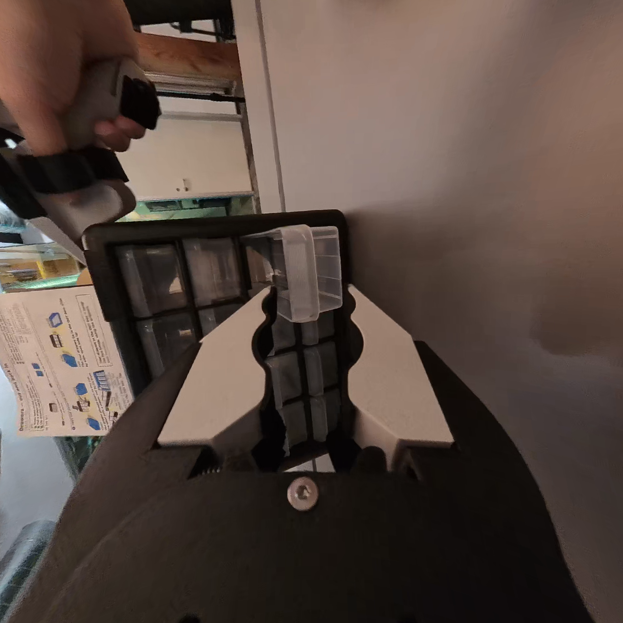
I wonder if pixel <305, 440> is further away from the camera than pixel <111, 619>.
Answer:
yes
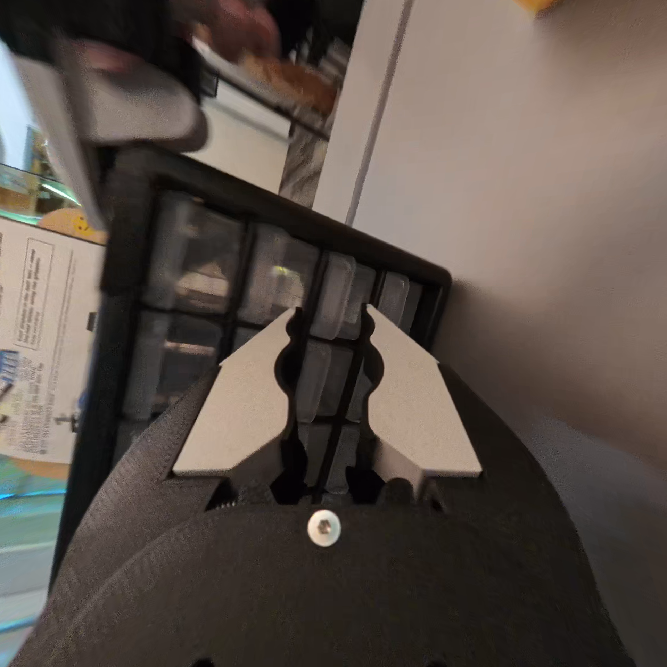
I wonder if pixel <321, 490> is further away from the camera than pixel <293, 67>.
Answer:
no
